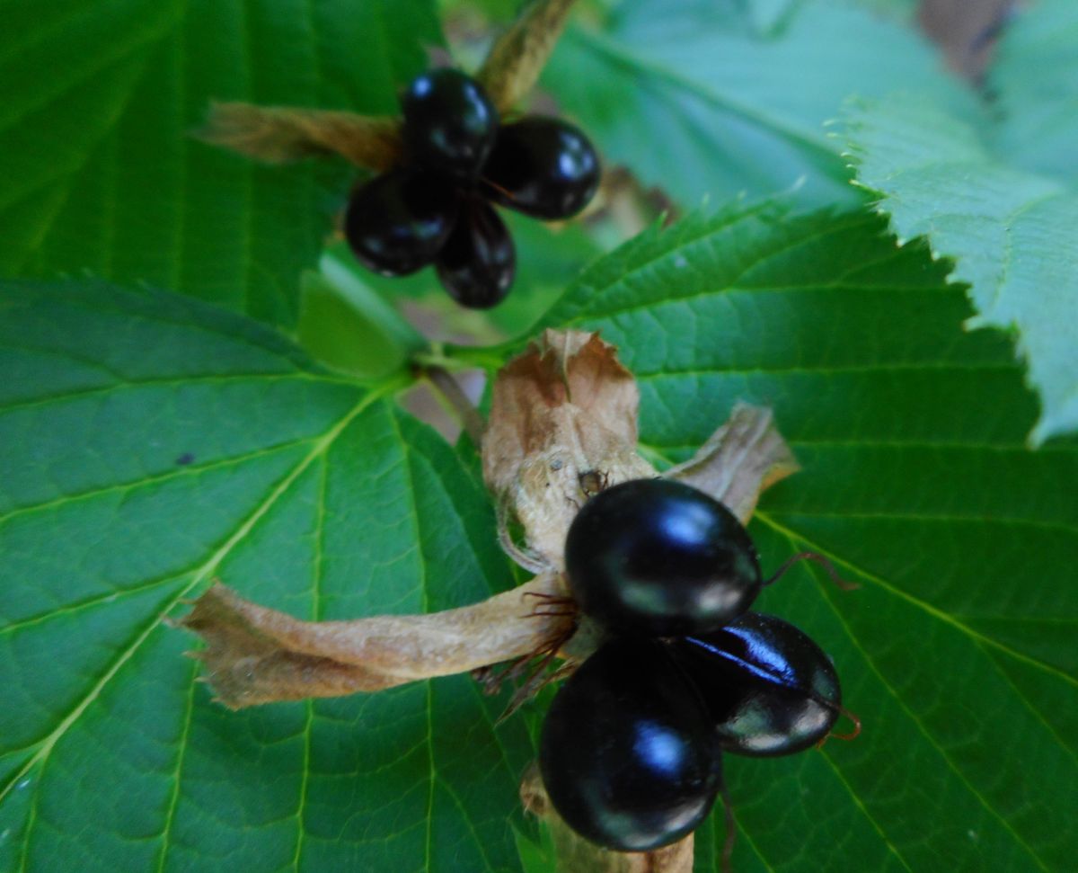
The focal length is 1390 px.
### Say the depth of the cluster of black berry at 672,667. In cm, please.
about 5.6 cm

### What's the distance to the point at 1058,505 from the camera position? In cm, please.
about 6.9 cm

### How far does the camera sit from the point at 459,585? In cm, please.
about 6.9 cm

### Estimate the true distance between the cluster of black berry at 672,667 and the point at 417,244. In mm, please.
about 34 mm

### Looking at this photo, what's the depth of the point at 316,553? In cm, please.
about 6.9 cm

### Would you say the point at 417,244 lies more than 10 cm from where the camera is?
no

